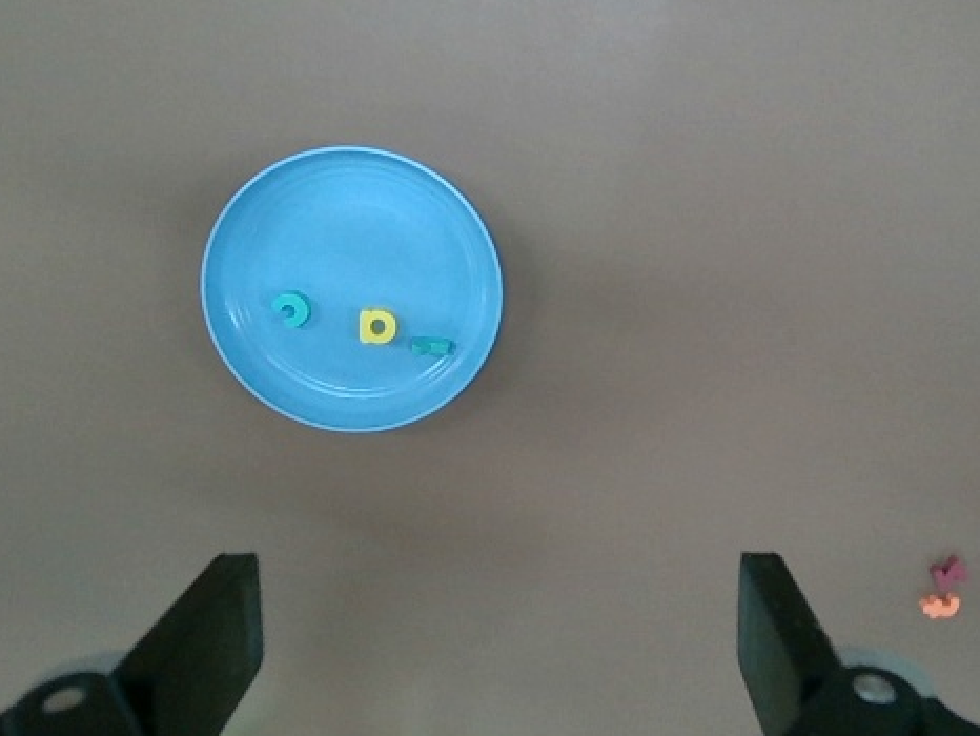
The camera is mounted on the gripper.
* **Image up/down needed from the tool axis for the blue plate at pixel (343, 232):** up
* **side shift to align with the blue plate:** 13.3 cm left
* **the blue plate along-axis offset from the jaw tips:** 39.5 cm
